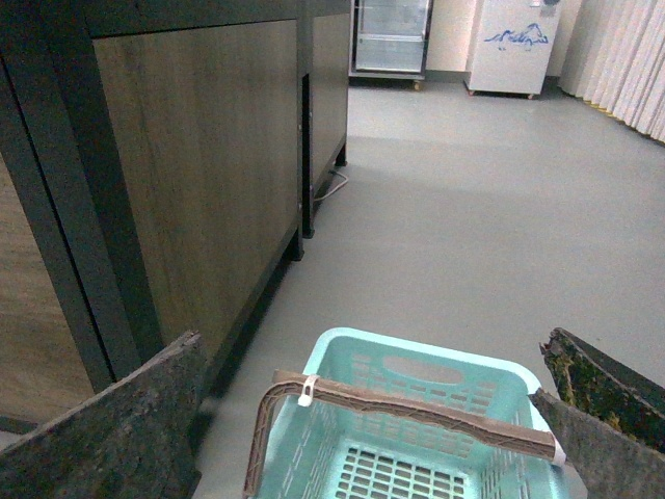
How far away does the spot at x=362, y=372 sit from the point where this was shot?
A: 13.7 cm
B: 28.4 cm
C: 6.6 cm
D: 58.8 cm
D

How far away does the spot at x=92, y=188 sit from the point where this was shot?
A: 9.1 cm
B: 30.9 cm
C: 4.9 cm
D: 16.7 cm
B

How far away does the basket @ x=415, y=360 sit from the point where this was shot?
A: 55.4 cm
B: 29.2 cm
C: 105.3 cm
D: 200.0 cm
A

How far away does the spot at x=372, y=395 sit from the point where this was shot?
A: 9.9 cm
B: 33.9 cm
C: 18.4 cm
B

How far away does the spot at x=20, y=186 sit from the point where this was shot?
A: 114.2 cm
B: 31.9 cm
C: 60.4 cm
B

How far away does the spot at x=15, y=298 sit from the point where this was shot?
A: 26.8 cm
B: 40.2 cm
B

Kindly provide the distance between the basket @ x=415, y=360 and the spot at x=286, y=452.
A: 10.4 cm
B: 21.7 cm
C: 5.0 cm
B

